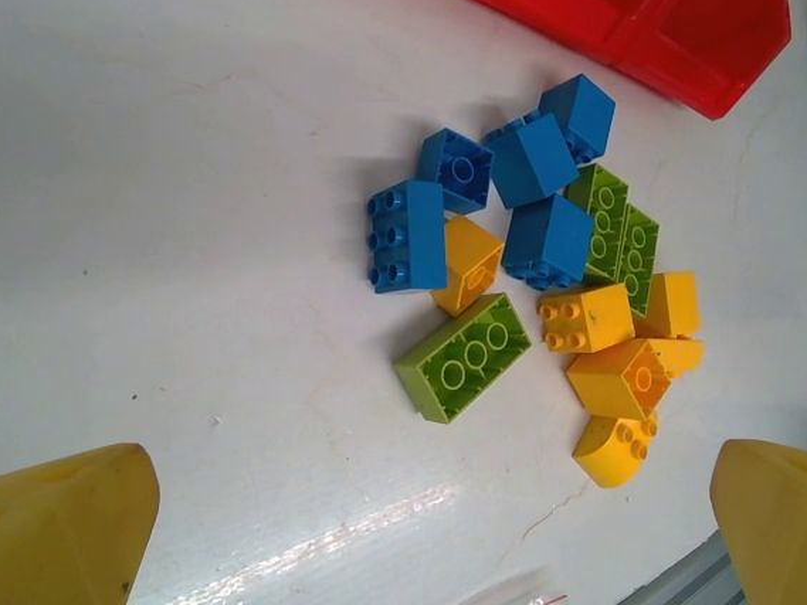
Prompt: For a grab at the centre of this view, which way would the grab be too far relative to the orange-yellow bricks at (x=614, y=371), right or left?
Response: left

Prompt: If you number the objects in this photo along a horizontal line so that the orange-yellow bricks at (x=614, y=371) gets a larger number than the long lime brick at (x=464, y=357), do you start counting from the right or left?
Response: left

